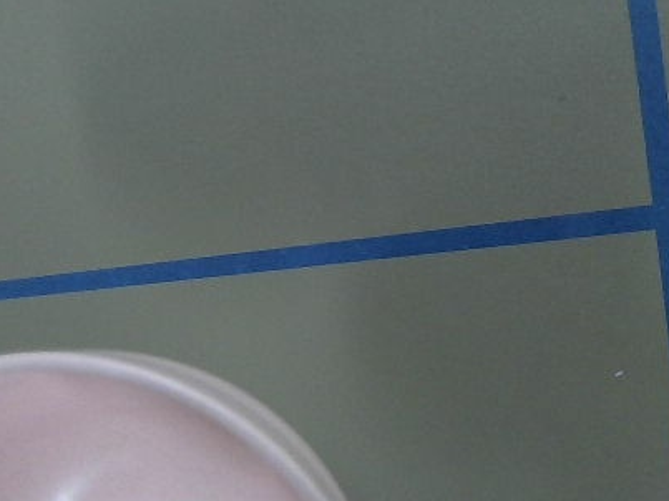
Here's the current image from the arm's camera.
**Give me the depth of the surface at 205,254. Report lengths in metres. Tell me briefly.**
It's roughly 0.366 metres from the lens.

**Give me the depth of the surface at 523,146. Report lengths in metres. Tell me briefly.**
It's roughly 0.319 metres from the lens.

**Give me the depth of the surface at 366,103. Report lengths in metres. Tell me briefly.**
It's roughly 0.335 metres from the lens.

**Give me the depth of the surface at 440,274. Report lengths in metres. Tell me briefly.**
It's roughly 0.335 metres from the lens.

**Give me the depth of the surface at 188,9. Report lengths in metres. Tell me briefly.**
It's roughly 0.354 metres from the lens.

**Give me the depth of the surface at 50,302. Report lengths in metres. Tell me briefly.**
It's roughly 0.393 metres from the lens.

**please estimate depth for the surface at 372,201
Report lengths in metres. Tell me briefly.**
Roughly 0.340 metres from the viewpoint.

